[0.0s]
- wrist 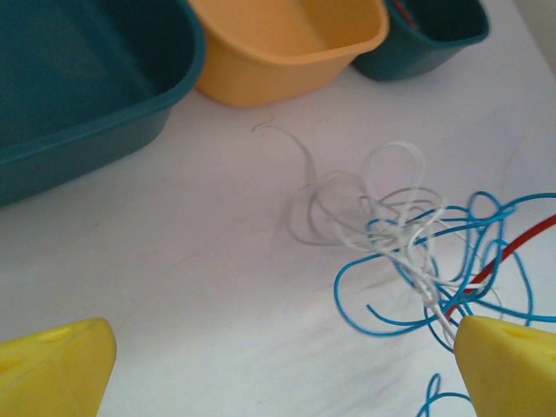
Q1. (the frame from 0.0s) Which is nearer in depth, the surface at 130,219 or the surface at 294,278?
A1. The surface at 130,219

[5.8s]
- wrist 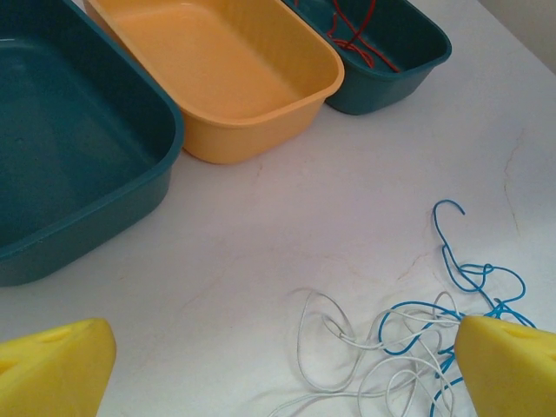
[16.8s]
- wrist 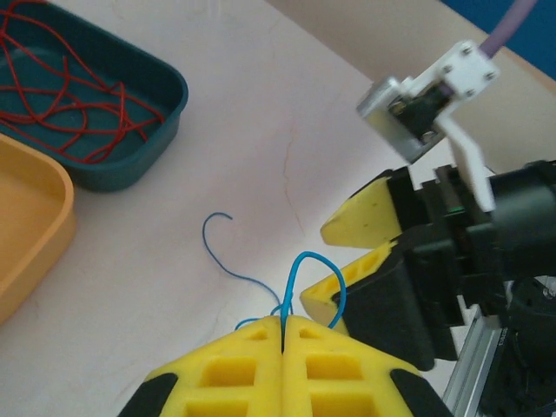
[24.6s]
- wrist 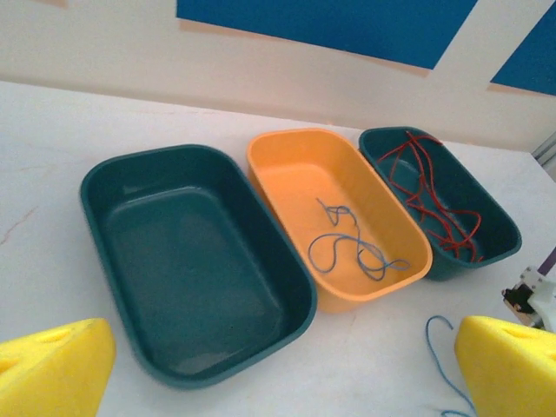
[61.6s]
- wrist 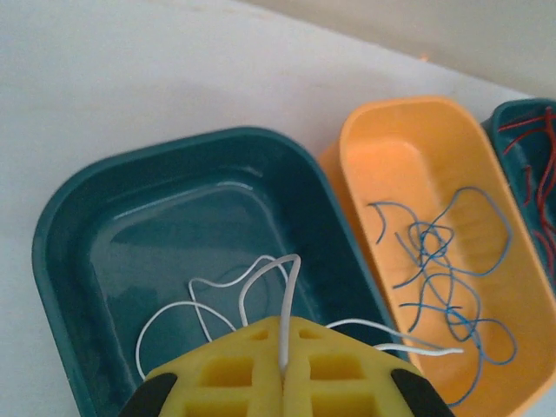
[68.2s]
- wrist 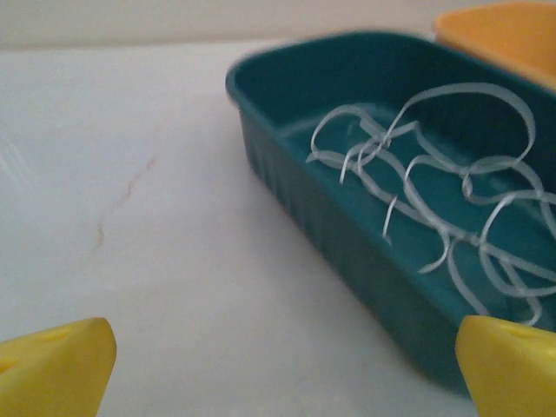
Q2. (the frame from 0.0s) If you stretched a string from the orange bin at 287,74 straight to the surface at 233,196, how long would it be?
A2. 8.4 cm

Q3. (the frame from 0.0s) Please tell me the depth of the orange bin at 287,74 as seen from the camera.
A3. 21.2 cm

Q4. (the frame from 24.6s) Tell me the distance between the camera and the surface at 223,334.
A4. 32.9 cm

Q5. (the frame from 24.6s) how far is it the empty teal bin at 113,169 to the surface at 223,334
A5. 20.0 cm

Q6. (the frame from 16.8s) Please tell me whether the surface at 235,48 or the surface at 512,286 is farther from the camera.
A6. The surface at 235,48

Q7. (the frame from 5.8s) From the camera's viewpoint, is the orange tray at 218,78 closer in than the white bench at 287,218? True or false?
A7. False

